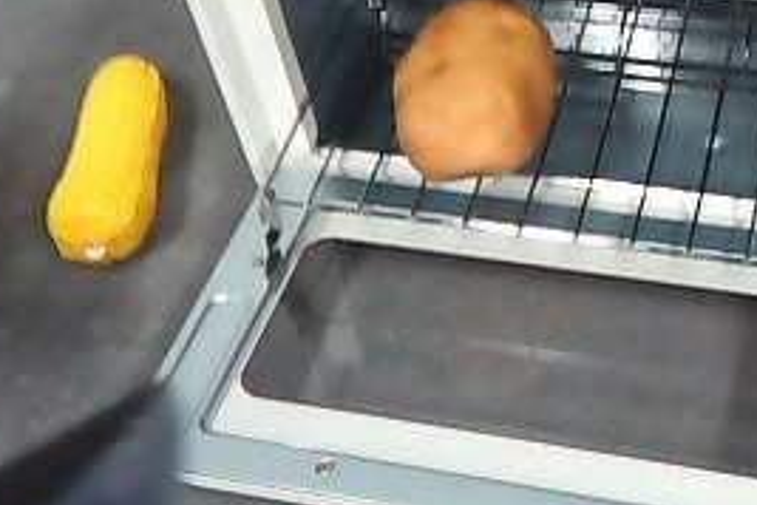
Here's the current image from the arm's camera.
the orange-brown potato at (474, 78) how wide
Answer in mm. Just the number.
65
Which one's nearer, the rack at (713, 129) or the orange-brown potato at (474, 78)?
orange-brown potato
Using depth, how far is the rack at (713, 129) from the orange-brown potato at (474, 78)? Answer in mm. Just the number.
164
